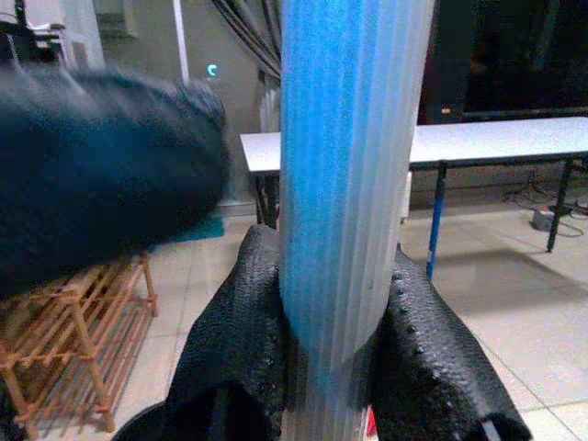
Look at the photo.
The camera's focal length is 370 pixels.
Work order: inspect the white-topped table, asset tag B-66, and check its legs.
How far from the camera would you say the spot at pixel (30, 395) is? (Unit: cm)
100.7 centimetres

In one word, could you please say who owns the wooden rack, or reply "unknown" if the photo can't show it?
Unknown

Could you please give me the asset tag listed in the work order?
B-66

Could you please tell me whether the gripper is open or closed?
Closed on an object

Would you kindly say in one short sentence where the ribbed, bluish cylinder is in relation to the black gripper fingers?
The ribbed cylinder is between the two black gripper fingers.

